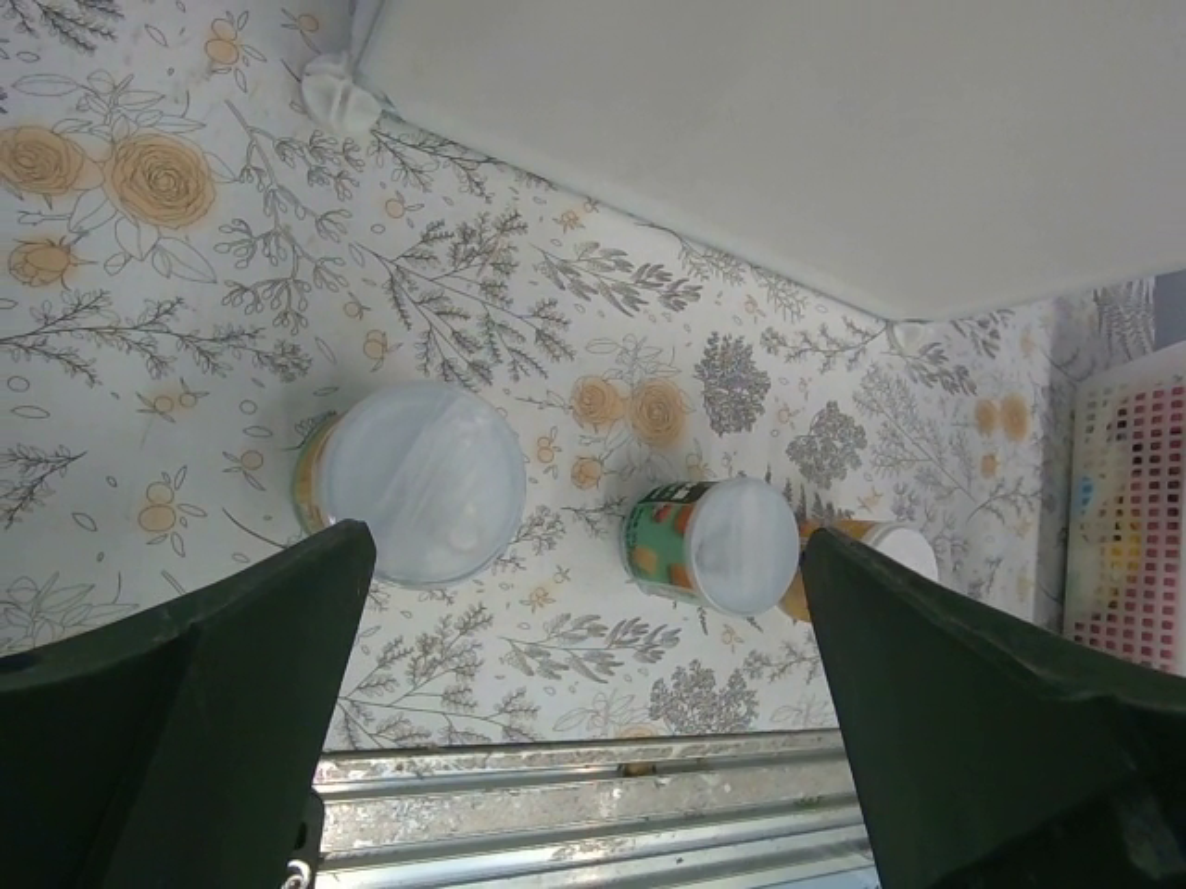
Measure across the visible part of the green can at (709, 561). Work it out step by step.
Real span ≈ 5.9 cm
Edge pixels: (709, 482), (709, 606)
Span in the image = 606 − 482 = 124 px
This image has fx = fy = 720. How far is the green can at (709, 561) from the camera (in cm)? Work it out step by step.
Depth = focal length × real span / span in the image = 720 × 5.9 / 124 = 34.3 cm
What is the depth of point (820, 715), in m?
0.46
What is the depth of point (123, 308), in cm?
28.5
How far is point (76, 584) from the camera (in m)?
0.27
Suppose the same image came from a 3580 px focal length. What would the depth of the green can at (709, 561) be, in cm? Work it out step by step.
Depth = focal length × real span / span in the image = 3580 × 5.9 / 124 = 170.3 cm
